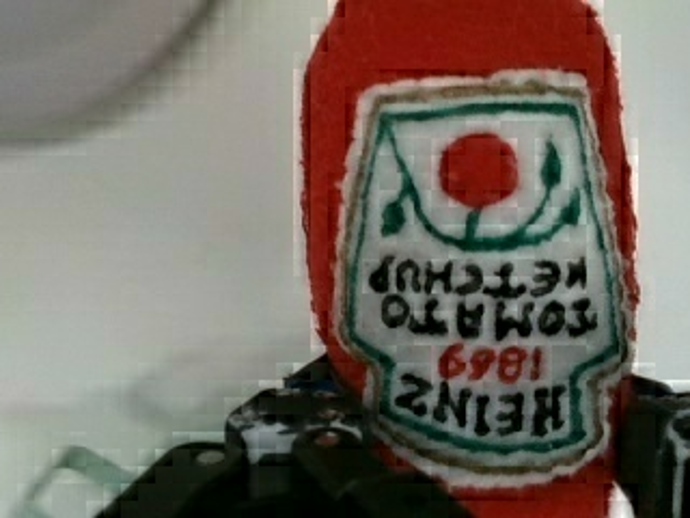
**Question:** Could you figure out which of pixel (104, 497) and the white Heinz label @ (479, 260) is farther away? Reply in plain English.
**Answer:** Of pixel (104, 497) and the white Heinz label @ (479, 260), the one farther from the camera is pixel (104, 497).

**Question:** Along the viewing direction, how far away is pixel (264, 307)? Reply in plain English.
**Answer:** Measured from the camera, pixel (264, 307) is 28.3 cm away.

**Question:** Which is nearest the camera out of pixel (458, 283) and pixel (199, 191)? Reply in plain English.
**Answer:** Of pixel (458, 283) and pixel (199, 191), the camera is closer to pixel (458, 283).

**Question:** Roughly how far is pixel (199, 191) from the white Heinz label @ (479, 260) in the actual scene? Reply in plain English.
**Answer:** Going straight from pixel (199, 191) to the white Heinz label @ (479, 260) covers 18.3 cm.

